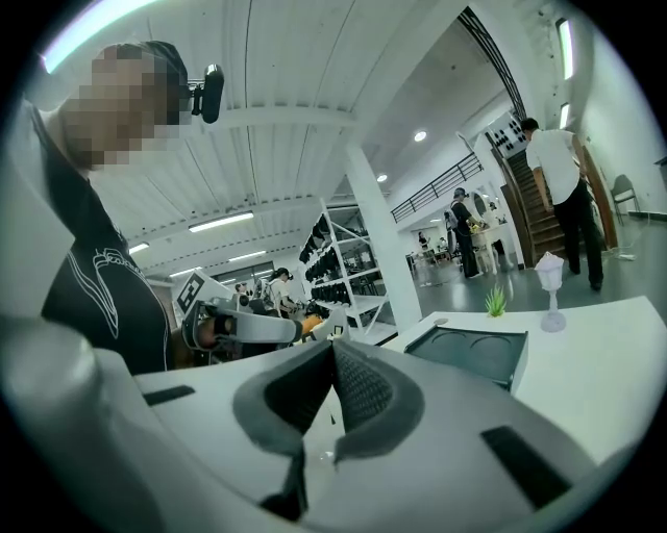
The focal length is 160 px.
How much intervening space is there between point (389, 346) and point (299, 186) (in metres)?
2.966

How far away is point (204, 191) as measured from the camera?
6.287 feet

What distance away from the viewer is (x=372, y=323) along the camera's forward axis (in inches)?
65.43

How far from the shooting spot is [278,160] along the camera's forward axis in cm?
198.1

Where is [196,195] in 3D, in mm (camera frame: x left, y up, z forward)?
(2141, 1072, 1903)

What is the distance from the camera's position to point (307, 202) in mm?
3148

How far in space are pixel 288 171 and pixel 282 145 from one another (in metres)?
0.535

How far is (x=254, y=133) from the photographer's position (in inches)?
55.65

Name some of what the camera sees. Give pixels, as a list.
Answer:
- box (474,352)

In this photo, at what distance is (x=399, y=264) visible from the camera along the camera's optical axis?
64.21 inches

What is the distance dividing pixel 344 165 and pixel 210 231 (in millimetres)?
3239

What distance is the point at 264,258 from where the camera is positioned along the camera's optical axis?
477.3cm

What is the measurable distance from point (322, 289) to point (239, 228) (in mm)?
2608

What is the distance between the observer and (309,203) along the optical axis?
10.350 feet

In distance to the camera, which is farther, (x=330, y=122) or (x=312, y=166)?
(x=312, y=166)

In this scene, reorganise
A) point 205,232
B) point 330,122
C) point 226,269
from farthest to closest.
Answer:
point 226,269 > point 205,232 > point 330,122

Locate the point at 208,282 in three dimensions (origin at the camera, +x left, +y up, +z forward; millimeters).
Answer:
(171, -27, 185)

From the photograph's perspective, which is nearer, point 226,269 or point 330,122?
point 330,122
